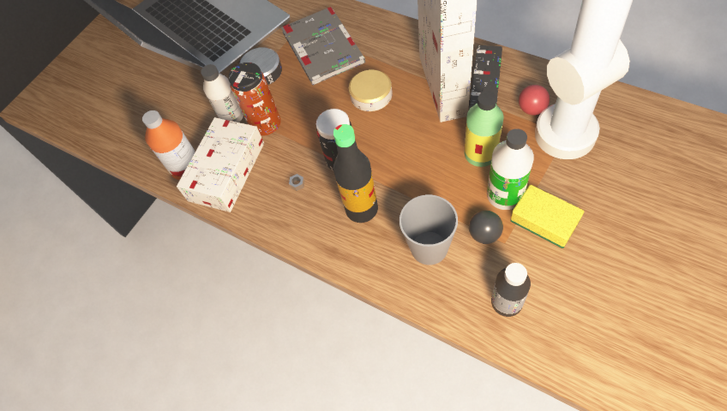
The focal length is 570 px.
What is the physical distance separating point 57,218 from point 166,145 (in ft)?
3.427

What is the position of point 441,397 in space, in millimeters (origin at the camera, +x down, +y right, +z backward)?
(483, 197, -1432)

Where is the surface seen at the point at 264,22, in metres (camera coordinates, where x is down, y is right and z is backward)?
(-0.410, -0.222, -1.278)

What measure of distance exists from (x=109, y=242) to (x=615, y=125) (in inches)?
57.51

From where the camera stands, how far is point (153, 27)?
4.157 feet

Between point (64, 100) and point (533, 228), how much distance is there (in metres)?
1.018

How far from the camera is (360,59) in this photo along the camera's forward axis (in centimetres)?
119.0

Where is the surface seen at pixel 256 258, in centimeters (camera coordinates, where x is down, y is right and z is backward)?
(15.5, -31.4, -168.0)

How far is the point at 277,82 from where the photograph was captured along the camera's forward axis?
3.946 feet

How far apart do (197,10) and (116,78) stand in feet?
0.796

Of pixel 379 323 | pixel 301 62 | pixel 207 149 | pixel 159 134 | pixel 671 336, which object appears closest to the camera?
pixel 671 336

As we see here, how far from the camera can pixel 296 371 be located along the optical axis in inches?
59.26

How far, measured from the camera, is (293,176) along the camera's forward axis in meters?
1.066

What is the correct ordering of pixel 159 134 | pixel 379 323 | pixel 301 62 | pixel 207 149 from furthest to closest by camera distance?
pixel 379 323
pixel 301 62
pixel 207 149
pixel 159 134

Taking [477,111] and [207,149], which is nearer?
[477,111]

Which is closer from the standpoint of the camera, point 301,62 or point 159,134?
point 159,134

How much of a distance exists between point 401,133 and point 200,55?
0.494m

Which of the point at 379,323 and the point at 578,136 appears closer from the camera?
the point at 578,136

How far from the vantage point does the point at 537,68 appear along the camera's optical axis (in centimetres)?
114.4

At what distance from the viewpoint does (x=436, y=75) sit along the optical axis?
1029mm

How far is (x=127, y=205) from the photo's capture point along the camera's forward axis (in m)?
1.716

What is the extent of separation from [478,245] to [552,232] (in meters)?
0.122

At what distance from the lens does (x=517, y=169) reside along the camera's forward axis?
2.919 ft
